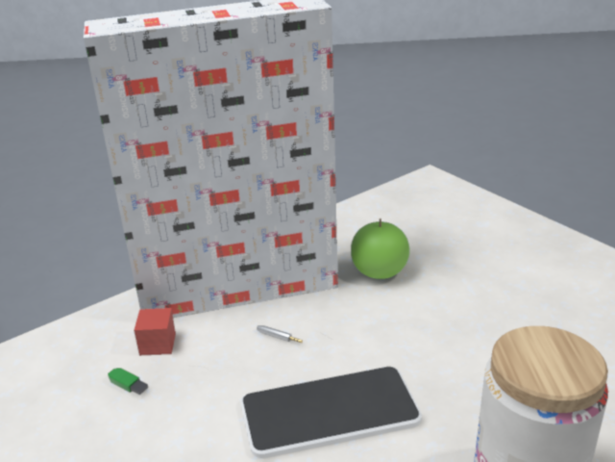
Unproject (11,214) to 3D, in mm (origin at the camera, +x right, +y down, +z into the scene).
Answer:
(-949, -54, 2208)

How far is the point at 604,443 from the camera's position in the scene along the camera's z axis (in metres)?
0.589

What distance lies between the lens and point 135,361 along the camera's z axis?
693 mm

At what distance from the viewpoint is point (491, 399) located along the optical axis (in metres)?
0.495

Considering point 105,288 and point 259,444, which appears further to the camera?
point 105,288

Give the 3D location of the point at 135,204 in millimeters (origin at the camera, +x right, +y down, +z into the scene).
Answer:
(-166, -26, 672)

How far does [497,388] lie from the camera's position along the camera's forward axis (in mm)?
491

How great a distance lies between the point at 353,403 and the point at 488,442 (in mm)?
143

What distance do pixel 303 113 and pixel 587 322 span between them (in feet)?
1.162

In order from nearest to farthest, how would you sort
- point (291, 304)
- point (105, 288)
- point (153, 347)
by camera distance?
point (153, 347)
point (291, 304)
point (105, 288)

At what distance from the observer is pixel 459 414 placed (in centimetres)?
62.0

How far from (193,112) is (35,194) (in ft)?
6.099

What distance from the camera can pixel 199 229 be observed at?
0.703 m

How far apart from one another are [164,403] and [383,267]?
274 millimetres

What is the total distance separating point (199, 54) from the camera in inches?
24.20

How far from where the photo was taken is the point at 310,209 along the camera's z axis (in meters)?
0.724

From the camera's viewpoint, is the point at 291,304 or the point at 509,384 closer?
the point at 509,384
